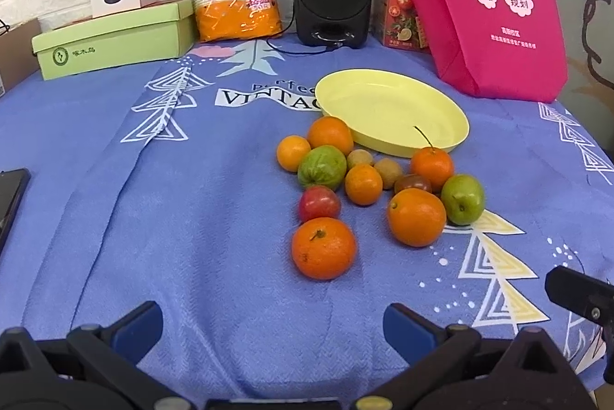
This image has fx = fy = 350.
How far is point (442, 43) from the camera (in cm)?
45.1
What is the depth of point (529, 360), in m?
0.071
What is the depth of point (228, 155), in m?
0.339
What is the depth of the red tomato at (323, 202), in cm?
26.5
